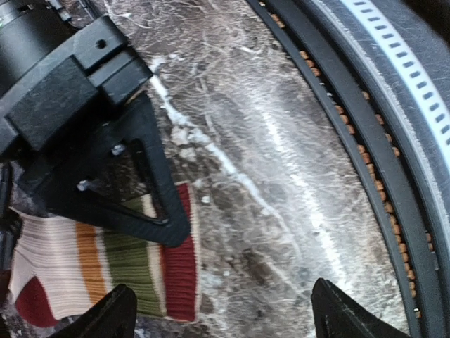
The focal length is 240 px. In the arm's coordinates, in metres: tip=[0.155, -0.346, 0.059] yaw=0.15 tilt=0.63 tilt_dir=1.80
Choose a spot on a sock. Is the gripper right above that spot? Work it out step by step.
Sock: pixel (69, 262)
Spot straight below the gripper: (228, 274)
Gap right in the image ≈ -0.112 m
Gap up in the image ≈ 0.000 m
Image right, in the arm's axes = (cos(yaw), sin(yaw)) = (cos(0.15), sin(0.15)) = (0.989, 0.149)
Image up, in the arm's axes = (-sin(yaw), cos(yaw)) = (-0.149, 0.989)
Move = gap right × image right + gap up × image up = -0.112 × (0.989, 0.149) + 0.000 × (-0.149, 0.989) = (-0.111, -0.017) m
Goal = tip + move = (0.155, -0.346) + (-0.111, -0.017) = (0.044, -0.363) m
Distance to move = √((-0.111)² + (-0.017)²) = 0.112 m
Lined up (within 0.02 m)? 0.112 ≥ 0.02, so no
